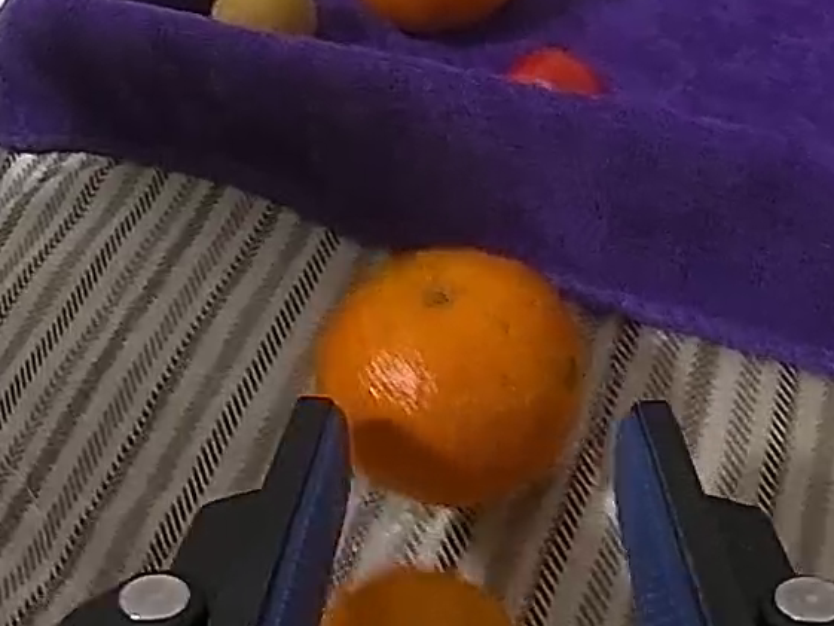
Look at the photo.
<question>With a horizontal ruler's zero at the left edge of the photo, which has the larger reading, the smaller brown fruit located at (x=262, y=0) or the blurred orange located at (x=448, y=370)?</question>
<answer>The blurred orange.</answer>
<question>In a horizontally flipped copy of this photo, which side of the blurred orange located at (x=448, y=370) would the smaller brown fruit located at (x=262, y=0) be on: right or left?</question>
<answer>Right.</answer>
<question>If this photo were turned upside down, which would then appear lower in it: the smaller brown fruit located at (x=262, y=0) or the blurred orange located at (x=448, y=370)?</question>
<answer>The smaller brown fruit.</answer>
